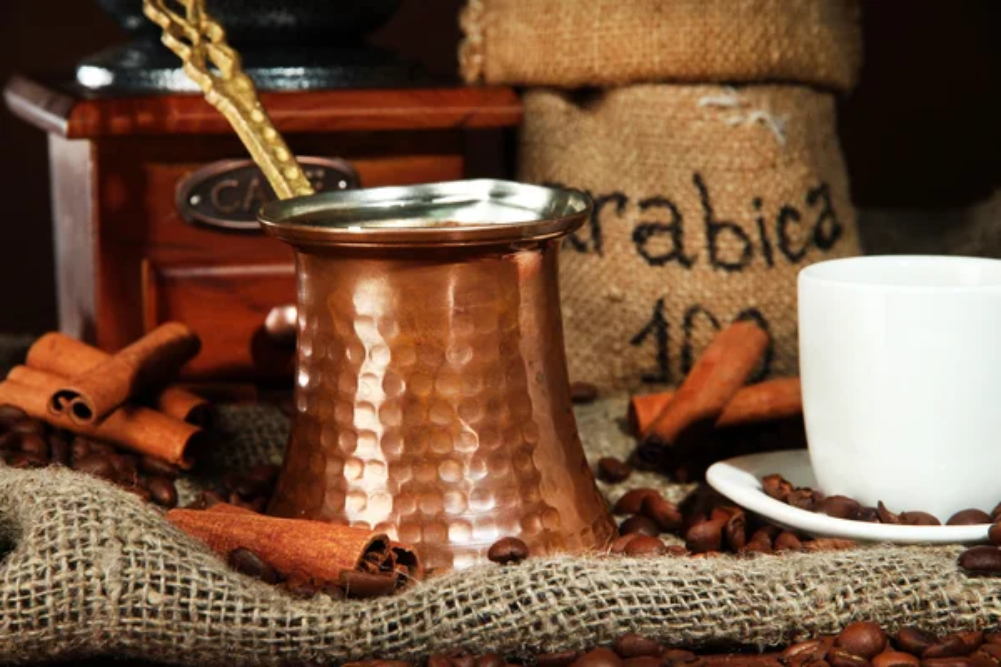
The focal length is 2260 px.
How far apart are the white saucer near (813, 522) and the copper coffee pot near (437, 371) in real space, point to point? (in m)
0.101 meters
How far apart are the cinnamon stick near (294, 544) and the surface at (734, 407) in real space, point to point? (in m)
0.174 meters
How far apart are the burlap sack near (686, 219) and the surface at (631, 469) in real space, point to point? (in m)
0.104 meters
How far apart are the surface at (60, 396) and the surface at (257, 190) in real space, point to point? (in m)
0.111 meters
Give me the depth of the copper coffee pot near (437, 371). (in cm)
55.6 centimeters
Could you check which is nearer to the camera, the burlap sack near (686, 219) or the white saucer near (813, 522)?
the white saucer
